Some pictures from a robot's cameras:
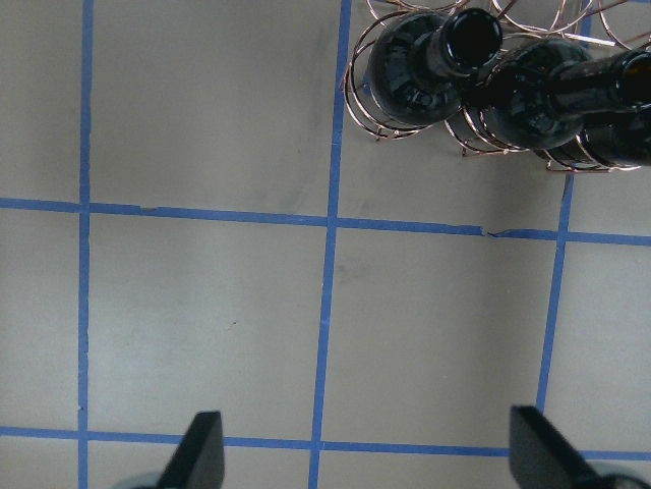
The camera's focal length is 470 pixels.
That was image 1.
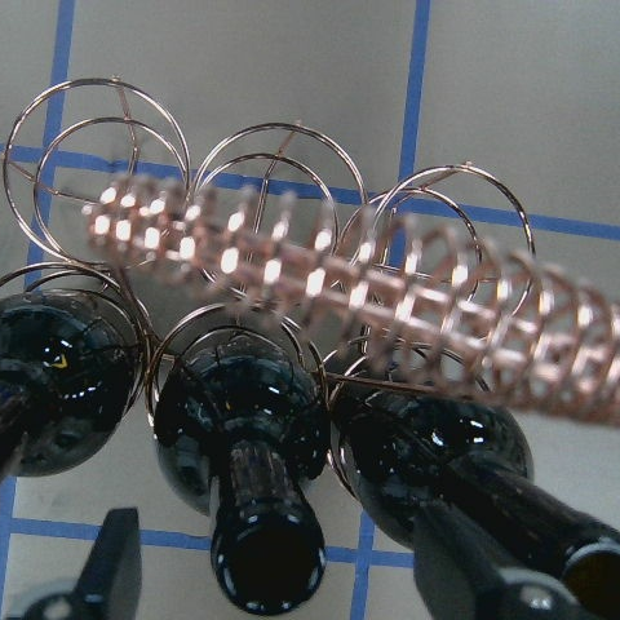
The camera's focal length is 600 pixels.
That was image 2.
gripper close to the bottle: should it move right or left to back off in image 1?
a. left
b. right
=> a. left
